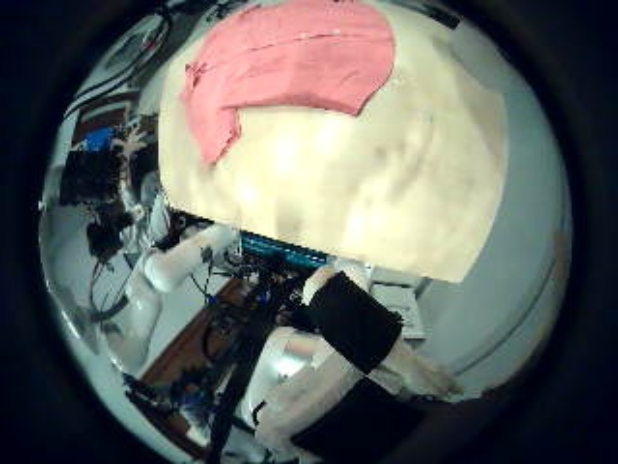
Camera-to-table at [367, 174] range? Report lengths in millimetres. 262 millimeters
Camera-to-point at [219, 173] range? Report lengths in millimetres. 373 millimeters
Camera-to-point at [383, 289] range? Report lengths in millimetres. 1086 millimeters
